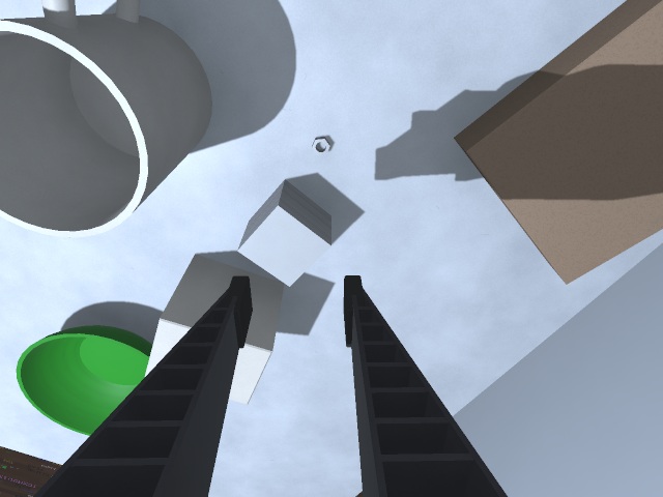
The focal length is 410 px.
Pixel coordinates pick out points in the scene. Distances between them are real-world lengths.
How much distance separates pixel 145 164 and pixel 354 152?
13.2cm

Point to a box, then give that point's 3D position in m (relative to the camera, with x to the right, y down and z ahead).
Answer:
(199, 298), at (-0.082, 0.031, 0.255)

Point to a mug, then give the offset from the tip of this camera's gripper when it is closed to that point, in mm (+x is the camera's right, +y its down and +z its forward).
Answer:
(83, 125), offset (-128, -89, 69)

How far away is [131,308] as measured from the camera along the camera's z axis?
12.42 inches

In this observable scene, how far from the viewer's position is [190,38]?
22.0 centimetres

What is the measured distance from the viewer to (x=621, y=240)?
251 millimetres

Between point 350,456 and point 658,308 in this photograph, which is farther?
point 658,308

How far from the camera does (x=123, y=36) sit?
169 mm

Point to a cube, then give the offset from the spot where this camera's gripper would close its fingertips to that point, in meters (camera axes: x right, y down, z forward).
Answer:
(287, 234), offset (-0.012, -0.026, 0.071)

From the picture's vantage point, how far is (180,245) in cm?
28.7

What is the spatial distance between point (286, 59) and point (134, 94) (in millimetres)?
101

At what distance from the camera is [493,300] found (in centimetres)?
31.1

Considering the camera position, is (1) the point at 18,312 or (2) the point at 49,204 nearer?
(2) the point at 49,204

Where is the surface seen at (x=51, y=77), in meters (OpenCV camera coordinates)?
(-0.144, -0.088, 0.210)

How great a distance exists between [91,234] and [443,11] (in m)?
0.202

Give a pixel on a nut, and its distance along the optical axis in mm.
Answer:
(318, 150), 248 mm

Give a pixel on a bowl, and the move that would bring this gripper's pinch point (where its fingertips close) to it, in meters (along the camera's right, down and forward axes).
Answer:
(82,374), offset (-0.195, 0.087, 0.177)

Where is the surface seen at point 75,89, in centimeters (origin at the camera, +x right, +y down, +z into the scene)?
(-14.4, -8.9, 23.0)

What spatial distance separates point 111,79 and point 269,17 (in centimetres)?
10.7

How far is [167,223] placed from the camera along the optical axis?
0.910 ft

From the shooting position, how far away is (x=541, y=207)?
0.787ft

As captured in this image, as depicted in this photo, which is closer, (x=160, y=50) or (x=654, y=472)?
(x=160, y=50)
